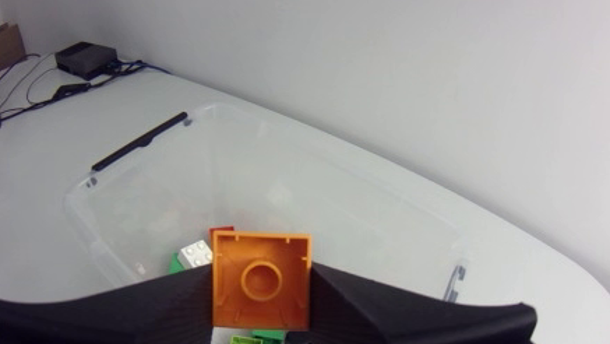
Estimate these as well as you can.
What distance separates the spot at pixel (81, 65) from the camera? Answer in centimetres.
Looks like 68.7cm.
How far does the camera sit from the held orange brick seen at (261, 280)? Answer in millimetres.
Roughly 95mm.
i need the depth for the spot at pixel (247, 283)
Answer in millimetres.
It's about 93mm away.
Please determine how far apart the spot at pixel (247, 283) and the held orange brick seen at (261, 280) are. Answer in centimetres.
Estimated: 0.4cm.
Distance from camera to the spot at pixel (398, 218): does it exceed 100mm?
yep
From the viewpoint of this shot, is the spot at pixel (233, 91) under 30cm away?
nope
